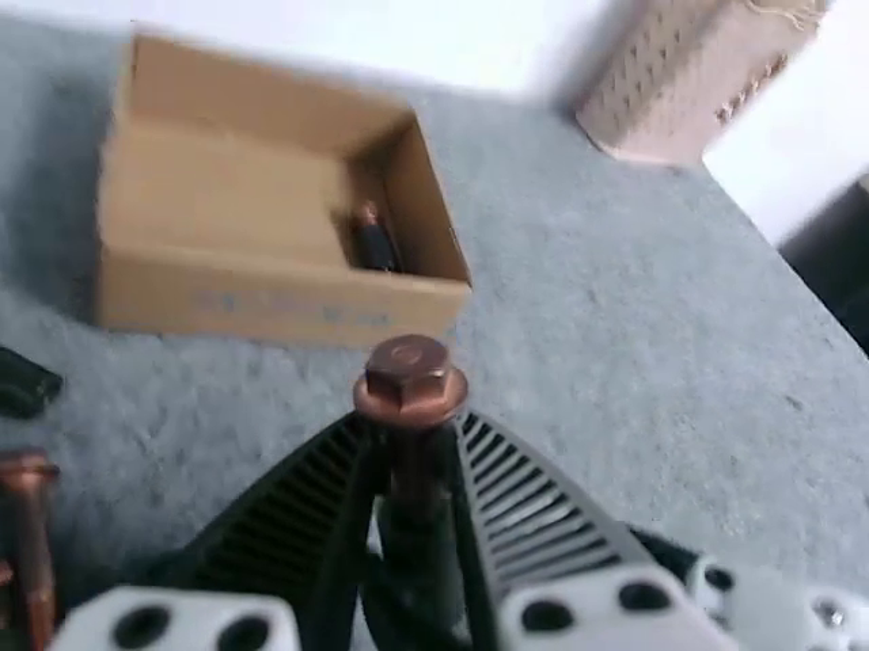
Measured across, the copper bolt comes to 2.0 centimetres.
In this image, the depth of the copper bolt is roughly 11.4 centimetres.
